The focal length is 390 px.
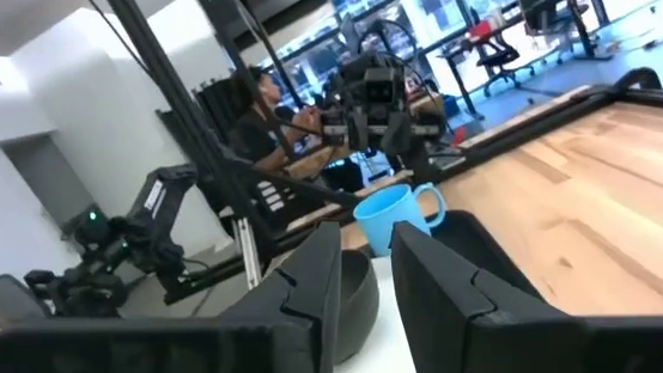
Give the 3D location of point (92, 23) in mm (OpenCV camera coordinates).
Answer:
(-2511, -1718, 4057)

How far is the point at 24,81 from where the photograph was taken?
4.28 m

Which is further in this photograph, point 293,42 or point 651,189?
point 293,42

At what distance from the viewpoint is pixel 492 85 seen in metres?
4.11

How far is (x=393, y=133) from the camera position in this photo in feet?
1.79

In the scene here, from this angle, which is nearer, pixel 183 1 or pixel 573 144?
pixel 573 144

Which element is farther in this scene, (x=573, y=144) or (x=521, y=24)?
(x=521, y=24)

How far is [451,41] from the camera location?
13.303 ft

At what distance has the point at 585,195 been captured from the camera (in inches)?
18.40

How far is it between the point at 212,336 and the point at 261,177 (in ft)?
2.52

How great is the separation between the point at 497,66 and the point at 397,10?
3.991 ft

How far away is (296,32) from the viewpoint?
4.31m

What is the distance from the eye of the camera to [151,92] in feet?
14.41

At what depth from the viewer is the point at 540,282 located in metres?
0.38

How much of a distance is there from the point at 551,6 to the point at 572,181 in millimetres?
4245

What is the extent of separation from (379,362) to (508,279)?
0.500ft

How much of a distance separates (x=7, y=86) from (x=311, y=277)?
5566mm

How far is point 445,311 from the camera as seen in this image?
67mm

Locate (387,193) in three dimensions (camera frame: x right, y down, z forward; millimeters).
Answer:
(80, 9, 557)

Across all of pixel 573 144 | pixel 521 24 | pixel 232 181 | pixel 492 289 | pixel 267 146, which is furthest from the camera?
pixel 521 24

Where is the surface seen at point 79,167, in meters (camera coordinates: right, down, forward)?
(-2.879, -0.213, 4.455)

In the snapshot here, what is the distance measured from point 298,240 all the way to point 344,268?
1.138ft

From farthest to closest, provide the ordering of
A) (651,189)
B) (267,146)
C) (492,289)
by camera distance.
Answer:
(267,146)
(651,189)
(492,289)
